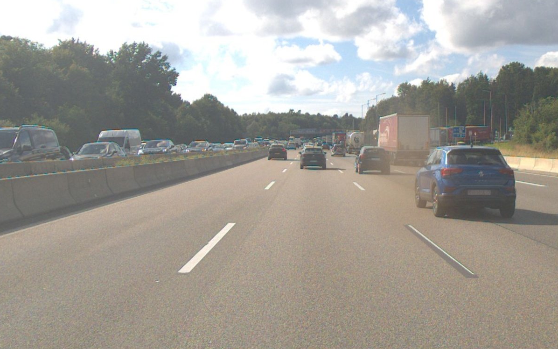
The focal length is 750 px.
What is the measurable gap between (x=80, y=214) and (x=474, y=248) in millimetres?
9234

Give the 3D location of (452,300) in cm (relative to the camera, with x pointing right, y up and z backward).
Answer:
(174, -120, -749)

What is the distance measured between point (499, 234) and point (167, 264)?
250 inches

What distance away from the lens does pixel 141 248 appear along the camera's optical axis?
11495 mm

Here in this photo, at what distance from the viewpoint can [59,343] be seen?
19.7ft

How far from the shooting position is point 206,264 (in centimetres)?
991

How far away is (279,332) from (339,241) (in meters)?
6.08

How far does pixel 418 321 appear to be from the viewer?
22.0 feet

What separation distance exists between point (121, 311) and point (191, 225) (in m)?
7.55

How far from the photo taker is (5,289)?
814cm

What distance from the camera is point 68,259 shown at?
10.3 metres

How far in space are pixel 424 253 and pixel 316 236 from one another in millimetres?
2785

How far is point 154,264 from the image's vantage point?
32.7 ft

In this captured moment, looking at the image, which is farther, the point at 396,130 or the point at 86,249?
the point at 396,130

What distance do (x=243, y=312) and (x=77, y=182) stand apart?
44.4ft

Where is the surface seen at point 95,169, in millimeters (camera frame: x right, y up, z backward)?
(-5794, 163, -24232)

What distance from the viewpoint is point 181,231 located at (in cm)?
1362

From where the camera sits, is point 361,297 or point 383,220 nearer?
point 361,297

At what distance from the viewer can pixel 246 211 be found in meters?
17.9

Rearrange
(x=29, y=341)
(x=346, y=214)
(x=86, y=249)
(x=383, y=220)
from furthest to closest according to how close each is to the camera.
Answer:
(x=346, y=214)
(x=383, y=220)
(x=86, y=249)
(x=29, y=341)

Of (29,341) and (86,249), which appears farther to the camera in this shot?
(86,249)

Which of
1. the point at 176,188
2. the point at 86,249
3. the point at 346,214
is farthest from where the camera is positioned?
the point at 176,188

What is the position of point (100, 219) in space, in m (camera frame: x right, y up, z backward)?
(-3.66, -0.88, -15.79)
